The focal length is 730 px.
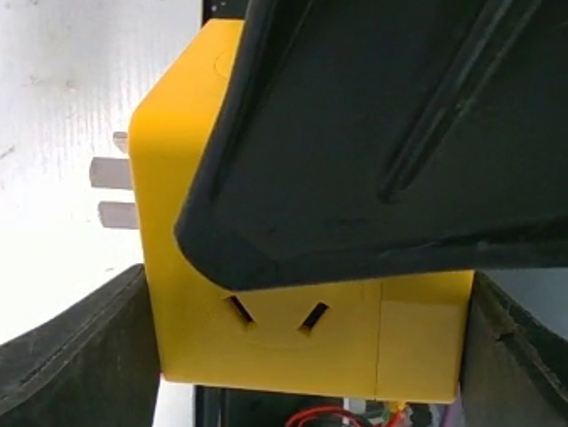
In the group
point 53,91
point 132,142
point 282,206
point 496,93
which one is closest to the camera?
point 496,93

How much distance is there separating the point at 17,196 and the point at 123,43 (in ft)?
0.27

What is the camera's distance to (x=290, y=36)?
0.282 feet

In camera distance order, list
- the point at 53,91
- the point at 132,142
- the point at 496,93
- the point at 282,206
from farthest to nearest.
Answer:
1. the point at 53,91
2. the point at 132,142
3. the point at 282,206
4. the point at 496,93

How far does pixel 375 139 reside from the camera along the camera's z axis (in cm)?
8.7

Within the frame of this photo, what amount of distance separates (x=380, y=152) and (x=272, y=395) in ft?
1.07

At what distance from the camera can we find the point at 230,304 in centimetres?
13.0

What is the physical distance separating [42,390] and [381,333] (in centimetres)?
6.0

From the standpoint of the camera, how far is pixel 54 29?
31.6 cm

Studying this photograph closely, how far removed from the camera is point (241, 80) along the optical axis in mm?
90

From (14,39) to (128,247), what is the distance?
0.10 metres

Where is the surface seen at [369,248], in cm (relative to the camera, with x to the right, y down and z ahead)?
(1.1, 0.5, 9.4)

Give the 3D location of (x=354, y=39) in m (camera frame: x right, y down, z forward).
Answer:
(0.008, -0.020, 0.082)

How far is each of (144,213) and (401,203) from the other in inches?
2.09

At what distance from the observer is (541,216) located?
0.262ft

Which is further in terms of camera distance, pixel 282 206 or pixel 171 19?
pixel 171 19

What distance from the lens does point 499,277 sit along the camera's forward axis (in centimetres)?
45.0

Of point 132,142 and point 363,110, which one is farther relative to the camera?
point 132,142

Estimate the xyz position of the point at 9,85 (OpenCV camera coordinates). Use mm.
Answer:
(-115, -54, 314)

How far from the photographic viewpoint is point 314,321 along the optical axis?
0.13 m

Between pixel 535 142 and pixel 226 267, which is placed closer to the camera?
pixel 535 142

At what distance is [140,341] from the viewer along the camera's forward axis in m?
0.13
